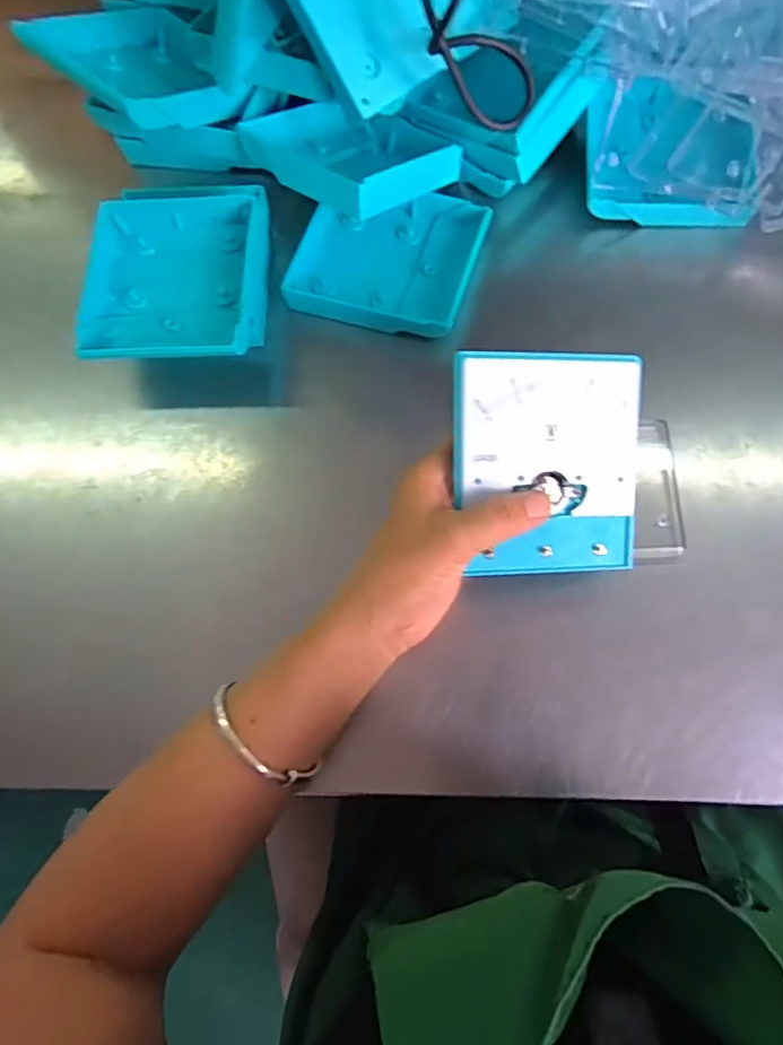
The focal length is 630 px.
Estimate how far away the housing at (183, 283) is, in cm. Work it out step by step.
Endpoints: (84, 273), (268, 273)
Actual size: about 12.0 cm
Size in pixels = 268 - 84 = 184 px
Distance from the camera = focal length * actual size / size in pixels = 630 * 12.0 / 184 = 41.1 cm
